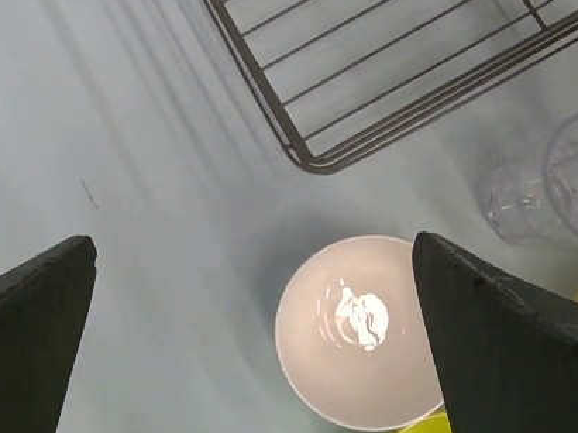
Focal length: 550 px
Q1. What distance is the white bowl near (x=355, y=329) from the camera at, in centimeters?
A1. 38.9 centimeters

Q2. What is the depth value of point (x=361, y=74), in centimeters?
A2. 41.1 centimeters

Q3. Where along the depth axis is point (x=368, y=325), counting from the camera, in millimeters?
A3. 392 millimeters

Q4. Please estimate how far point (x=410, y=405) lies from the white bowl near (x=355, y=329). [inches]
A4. 2.4 inches

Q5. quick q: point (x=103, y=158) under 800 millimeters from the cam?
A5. yes

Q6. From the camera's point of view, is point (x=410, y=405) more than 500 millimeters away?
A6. no

